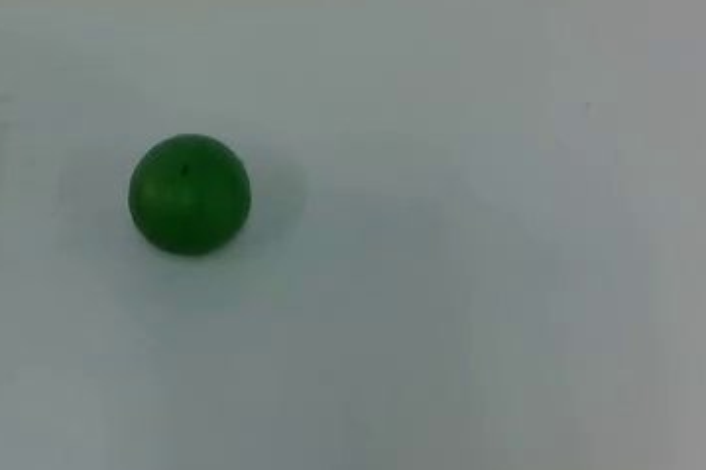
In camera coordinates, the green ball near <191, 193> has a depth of 42.1cm.
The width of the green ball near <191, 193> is 4.4cm.
